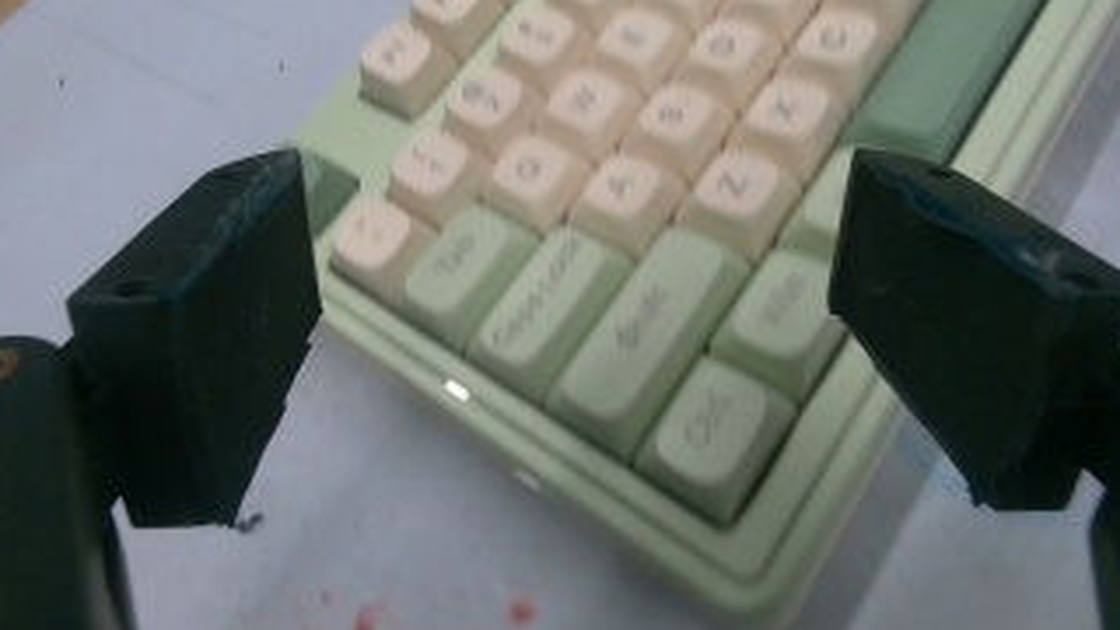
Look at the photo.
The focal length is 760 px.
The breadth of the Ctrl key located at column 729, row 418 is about 1.6 cm.
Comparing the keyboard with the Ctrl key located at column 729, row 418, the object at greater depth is the keyboard.
